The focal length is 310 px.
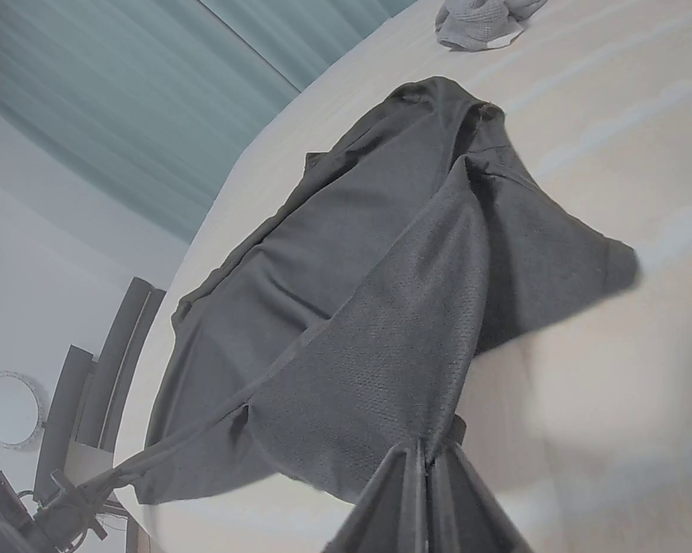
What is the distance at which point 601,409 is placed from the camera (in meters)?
0.075

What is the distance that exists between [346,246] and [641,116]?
213mm

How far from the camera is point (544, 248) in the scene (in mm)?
111

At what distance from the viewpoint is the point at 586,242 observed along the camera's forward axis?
0.327 feet

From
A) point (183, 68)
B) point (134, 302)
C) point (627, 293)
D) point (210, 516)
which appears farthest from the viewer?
point (134, 302)

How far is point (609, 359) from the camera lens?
80 mm

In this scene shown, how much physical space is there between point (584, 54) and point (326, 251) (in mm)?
261

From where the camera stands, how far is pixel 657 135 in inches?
3.67

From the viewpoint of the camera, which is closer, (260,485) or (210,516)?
(260,485)

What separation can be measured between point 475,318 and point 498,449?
52mm

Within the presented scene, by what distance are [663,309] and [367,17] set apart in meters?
1.595

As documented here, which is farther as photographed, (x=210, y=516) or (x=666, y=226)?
(x=210, y=516)

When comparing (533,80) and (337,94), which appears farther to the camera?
(337,94)

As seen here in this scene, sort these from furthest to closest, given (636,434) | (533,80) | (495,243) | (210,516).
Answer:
(210,516) → (533,80) → (495,243) → (636,434)

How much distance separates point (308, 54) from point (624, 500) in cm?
172.4

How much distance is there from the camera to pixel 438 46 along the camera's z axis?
36.0 cm

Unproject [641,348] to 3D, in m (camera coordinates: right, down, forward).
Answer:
(0.100, 0.025, 0.072)

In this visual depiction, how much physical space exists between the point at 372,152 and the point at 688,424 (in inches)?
11.98

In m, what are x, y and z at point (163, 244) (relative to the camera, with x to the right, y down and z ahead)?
(-1.487, -0.258, 2.389)

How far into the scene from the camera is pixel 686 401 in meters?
0.053

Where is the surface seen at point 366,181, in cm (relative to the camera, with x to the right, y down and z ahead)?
(1.6, -8.5, 26.8)

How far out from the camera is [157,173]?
1.977m

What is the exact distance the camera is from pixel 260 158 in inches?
34.52
